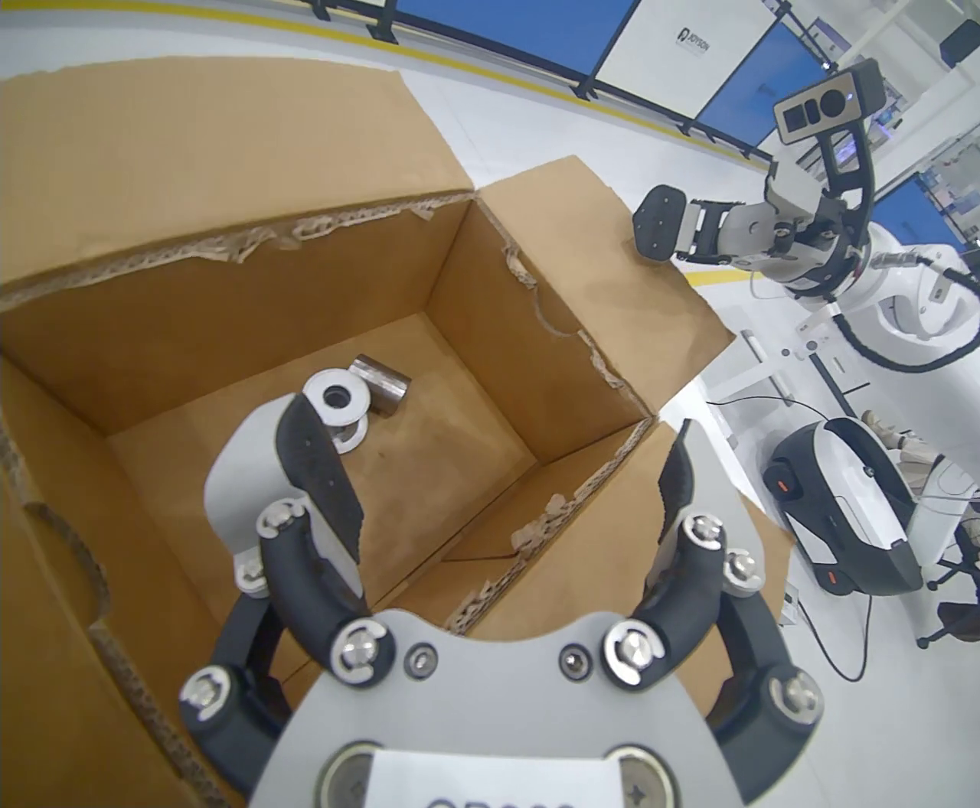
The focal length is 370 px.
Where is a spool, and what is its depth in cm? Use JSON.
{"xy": [338, 394], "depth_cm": 28.7}
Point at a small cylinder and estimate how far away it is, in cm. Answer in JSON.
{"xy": [386, 386], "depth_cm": 31.8}
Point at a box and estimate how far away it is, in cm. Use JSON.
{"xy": [216, 231], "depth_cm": 18.7}
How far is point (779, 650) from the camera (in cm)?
6.7
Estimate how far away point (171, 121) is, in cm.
18.4
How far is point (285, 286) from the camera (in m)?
0.244
